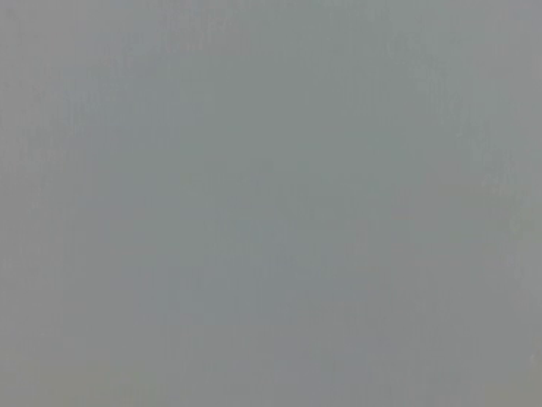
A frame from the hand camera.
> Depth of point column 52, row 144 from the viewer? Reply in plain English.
It's about 22.0 inches away.
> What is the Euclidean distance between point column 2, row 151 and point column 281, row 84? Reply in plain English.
It's about 7.0 inches.
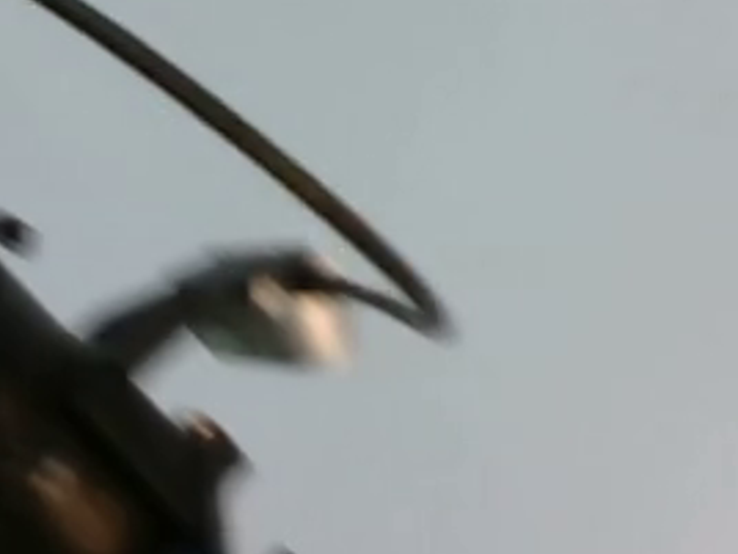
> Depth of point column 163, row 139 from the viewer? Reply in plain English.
It's about 33.5 inches away.
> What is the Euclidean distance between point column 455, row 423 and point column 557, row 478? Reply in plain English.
It's about 2.2 inches.
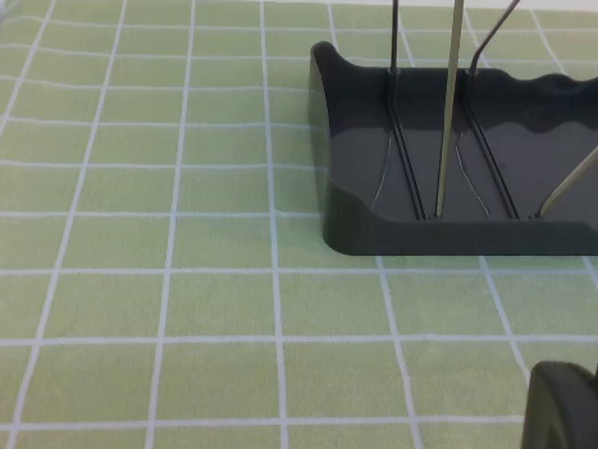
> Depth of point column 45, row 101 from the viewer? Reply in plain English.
It's about 18.5 inches away.
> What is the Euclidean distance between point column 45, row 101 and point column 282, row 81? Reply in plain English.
It's about 5.8 inches.
